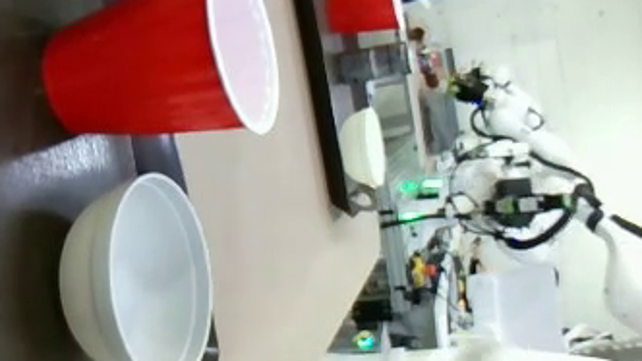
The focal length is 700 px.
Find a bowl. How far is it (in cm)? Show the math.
Pixel: (362, 153)
Endpoints: (356, 112), (368, 186)
Apparent size = √((368 - 356)² + (186 - 112)²) = 75 px
Real size ≈ 10.9 cm
Distance = focal length × real size / apparent size = 700 × 10.9 / 75 = 101.7 cm
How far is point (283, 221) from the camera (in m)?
0.755
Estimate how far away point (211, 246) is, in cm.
56.5
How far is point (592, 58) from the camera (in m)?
4.561
